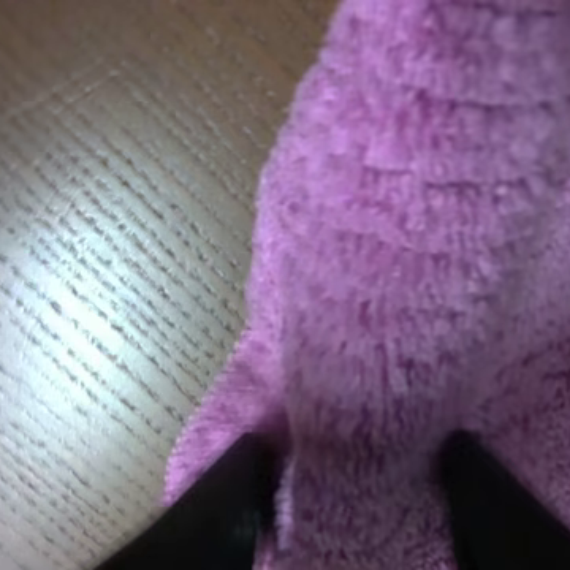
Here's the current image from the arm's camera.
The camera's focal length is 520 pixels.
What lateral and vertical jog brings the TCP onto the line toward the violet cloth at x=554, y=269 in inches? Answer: right 1.5 / up 1.3
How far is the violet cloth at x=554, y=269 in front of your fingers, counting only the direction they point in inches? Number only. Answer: 0.6
